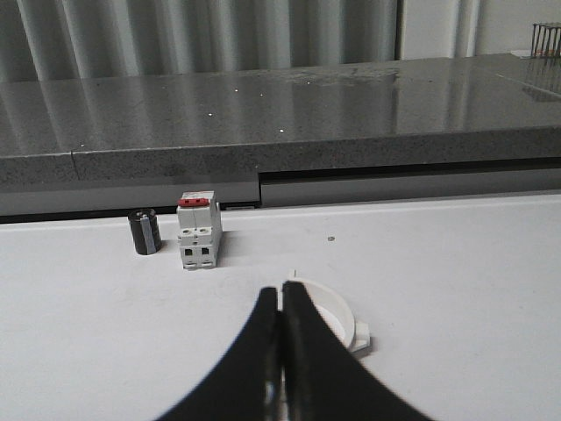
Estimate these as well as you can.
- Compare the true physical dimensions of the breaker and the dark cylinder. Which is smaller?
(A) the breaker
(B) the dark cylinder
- (B) the dark cylinder
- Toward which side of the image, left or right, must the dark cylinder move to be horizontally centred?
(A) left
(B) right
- (B) right
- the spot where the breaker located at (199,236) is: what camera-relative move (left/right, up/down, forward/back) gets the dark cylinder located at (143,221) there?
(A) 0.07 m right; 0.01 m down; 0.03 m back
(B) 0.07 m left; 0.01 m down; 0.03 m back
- (A) 0.07 m right; 0.01 m down; 0.03 m back
